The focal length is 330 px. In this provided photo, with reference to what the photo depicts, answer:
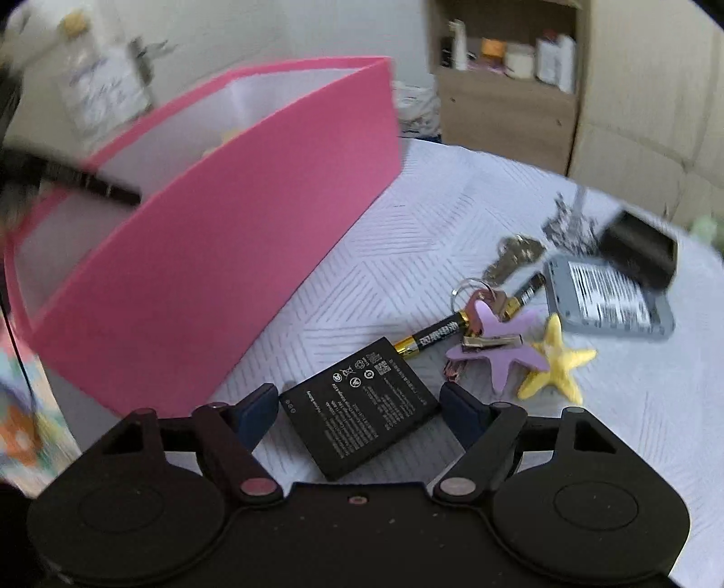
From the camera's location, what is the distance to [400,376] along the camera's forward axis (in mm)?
143

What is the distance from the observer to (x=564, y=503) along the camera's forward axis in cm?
4.6

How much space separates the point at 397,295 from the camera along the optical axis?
0.604ft

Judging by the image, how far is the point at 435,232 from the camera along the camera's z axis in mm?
211

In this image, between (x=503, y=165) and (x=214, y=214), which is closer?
(x=214, y=214)

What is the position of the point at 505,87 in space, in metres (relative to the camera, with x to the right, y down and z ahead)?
(0.430, -0.657, 0.751)

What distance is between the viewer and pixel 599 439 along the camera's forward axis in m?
0.07

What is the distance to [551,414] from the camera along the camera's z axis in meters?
0.13

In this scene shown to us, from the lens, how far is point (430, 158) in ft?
0.88

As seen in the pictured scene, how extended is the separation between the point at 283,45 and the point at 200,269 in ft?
5.68

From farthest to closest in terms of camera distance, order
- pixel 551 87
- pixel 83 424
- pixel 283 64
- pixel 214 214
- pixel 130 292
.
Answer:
pixel 551 87, pixel 283 64, pixel 83 424, pixel 214 214, pixel 130 292

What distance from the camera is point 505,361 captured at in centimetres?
14.7

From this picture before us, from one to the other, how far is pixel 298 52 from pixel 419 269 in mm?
1741

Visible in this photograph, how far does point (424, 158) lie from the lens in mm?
267

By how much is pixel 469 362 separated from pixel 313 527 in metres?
0.12

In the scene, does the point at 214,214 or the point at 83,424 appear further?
the point at 83,424

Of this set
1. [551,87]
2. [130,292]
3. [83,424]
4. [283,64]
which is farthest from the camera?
[551,87]

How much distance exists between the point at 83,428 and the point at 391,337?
0.676ft

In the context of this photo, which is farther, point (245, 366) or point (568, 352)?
point (245, 366)

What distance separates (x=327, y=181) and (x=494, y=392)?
143mm

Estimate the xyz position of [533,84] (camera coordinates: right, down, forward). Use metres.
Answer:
(0.501, -0.653, 0.698)

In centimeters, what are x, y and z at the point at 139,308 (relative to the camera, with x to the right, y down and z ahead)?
(-8.5, -0.2, 11.2)

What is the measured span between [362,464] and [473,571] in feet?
0.32
